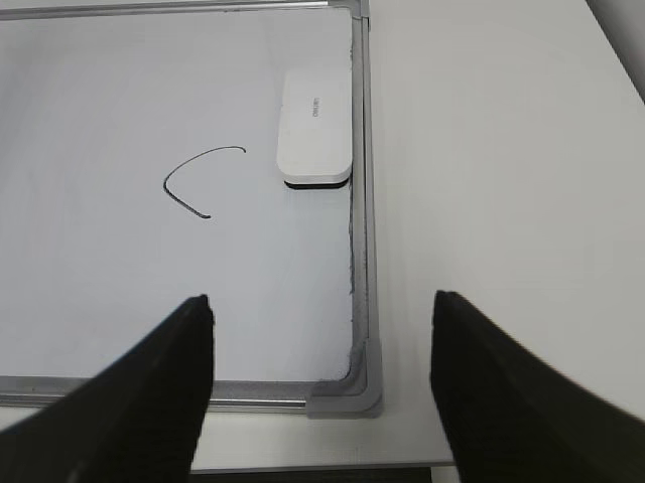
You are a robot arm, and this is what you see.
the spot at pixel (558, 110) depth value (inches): 18.3
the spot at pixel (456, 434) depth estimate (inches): 4.1
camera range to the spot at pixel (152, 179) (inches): 16.7
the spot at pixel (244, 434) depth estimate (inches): 12.3
